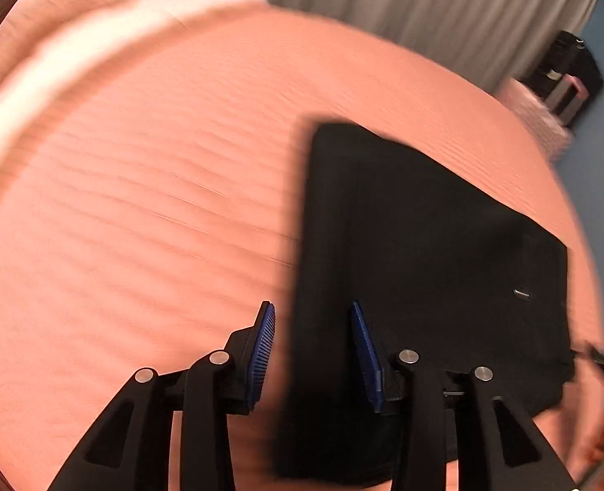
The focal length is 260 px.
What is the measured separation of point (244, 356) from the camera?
0.082 metres

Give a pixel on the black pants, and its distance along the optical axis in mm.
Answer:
(427, 256), 187 mm

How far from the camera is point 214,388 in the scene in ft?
0.211

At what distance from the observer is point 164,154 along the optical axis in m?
0.201

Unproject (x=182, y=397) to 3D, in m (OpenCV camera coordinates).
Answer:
(-0.040, 0.049, 0.067)

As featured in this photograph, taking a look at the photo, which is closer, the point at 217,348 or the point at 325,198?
the point at 217,348

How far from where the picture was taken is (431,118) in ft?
1.246

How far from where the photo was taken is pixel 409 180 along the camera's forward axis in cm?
23.0

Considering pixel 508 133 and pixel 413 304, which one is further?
pixel 508 133

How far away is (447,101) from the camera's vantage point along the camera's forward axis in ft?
1.563

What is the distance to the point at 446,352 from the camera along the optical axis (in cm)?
15.0

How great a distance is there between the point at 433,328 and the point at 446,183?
0.536ft

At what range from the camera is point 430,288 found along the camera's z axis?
0.570ft

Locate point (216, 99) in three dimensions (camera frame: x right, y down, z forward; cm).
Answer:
(-10.3, -17.3, 26.0)

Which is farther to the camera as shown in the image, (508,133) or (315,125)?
(508,133)

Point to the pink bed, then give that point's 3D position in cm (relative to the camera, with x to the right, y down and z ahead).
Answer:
[144, 214], at (-11.8, -2.3, 16.7)

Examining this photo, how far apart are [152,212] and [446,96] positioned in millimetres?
684

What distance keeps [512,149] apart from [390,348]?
0.707 m

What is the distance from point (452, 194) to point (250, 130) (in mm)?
219
